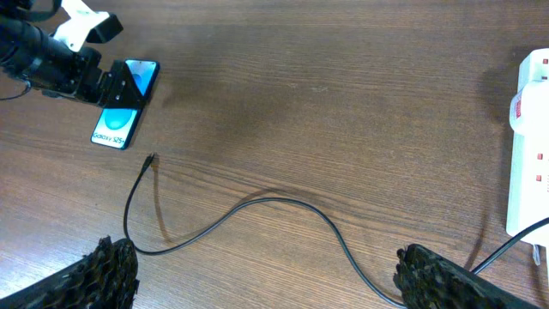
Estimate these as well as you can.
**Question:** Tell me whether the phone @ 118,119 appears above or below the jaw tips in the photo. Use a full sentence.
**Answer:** In the photo, the phone @ 118,119 is above the jaw tips.

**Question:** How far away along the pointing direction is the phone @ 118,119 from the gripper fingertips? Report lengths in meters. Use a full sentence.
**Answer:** The gripper's remaining advance to be level with the phone @ 118,119 is 0.360 m.

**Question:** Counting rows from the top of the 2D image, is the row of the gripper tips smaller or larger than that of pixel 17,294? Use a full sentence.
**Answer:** The row number is smaller for the gripper tips.

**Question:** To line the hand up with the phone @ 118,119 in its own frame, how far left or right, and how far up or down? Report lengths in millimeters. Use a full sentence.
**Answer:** To line the gripper up with the phone @ 118,119 in its own frame, it should move 252 mm to the left and 66 mm down.

